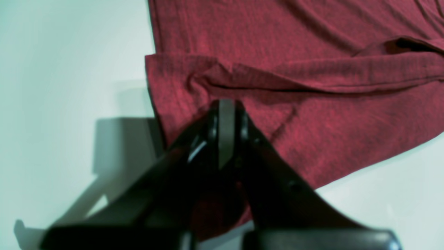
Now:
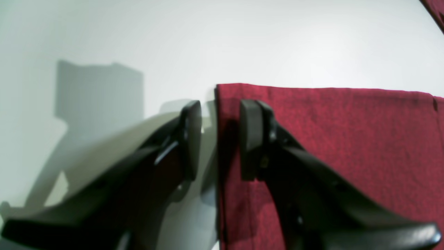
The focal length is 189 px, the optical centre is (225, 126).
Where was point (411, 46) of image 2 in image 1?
out of view
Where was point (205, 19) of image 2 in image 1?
out of view
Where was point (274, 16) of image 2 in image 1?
out of view
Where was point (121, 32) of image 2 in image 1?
out of view
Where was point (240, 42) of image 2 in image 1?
out of view
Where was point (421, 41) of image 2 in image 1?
out of view
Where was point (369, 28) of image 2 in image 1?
out of view
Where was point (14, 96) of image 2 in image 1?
out of view
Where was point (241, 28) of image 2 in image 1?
out of view
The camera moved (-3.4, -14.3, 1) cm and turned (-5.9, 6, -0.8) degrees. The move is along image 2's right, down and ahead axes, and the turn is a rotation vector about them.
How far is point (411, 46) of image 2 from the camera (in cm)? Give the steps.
Same point in image 1: out of view, so can't triangulate
Depth by eye ~ 18.9 cm
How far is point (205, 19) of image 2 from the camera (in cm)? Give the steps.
Same point in image 1: out of view, so can't triangulate
Depth by eye ~ 14.0 cm
